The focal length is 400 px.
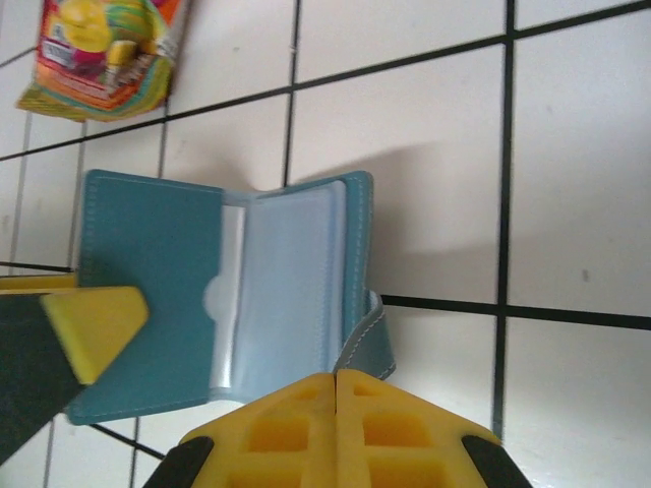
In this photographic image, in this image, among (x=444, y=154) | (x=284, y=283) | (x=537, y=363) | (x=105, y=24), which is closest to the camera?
(x=537, y=363)

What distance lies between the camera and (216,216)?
0.188 metres

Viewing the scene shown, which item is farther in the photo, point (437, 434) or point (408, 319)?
point (408, 319)

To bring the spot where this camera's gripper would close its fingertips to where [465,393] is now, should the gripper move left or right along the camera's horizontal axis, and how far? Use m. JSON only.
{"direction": "right", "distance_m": 0.048}

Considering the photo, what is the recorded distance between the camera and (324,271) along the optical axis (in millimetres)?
160

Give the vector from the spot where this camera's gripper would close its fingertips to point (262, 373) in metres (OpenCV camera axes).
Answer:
(-0.030, 0.022, 0.089)

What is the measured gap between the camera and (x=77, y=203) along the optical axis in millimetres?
300

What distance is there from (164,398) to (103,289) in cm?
5.8

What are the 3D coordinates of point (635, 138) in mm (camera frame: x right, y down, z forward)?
(97, -34, 124)

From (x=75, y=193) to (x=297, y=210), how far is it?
0.223m

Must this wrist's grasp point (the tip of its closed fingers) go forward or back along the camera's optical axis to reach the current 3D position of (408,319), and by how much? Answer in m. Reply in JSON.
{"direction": "forward", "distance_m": 0.064}

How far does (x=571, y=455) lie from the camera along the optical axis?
0.125 metres

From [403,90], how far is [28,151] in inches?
13.88

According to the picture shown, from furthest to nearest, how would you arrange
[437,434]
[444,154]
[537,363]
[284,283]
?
[284,283] → [444,154] → [537,363] → [437,434]

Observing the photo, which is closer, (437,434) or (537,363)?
(437,434)

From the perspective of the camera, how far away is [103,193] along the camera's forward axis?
0.519 ft

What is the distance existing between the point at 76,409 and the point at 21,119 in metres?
0.337

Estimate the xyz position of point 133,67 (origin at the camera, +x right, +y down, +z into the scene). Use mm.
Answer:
(-112, -106, 234)

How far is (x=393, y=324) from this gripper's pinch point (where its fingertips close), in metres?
0.072

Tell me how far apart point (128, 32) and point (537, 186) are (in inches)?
8.70

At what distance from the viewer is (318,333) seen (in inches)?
6.29

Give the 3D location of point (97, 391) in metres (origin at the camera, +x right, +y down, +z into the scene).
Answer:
(-0.090, 0.057, 0.158)

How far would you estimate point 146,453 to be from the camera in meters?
0.233

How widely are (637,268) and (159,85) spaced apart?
0.245 m

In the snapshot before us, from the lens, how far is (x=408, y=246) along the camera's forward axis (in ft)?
0.524

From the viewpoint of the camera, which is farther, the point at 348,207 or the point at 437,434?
the point at 348,207

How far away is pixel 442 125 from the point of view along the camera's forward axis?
0.515ft
